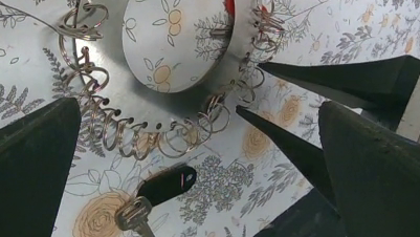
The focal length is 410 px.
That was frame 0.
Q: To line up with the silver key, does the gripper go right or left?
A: left
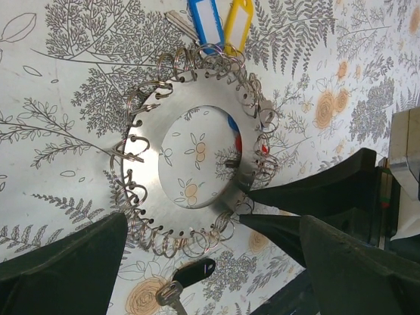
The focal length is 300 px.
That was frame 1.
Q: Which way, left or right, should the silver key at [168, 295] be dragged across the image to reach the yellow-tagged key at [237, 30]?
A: right
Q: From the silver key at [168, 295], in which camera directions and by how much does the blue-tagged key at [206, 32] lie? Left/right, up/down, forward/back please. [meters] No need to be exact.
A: right by 0.04 / up by 0.21 / back by 0.05
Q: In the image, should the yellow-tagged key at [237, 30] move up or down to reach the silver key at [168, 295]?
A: down
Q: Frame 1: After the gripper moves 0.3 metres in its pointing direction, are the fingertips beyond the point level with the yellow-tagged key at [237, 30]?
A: Yes.
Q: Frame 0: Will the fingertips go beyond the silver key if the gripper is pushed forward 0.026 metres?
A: Yes.
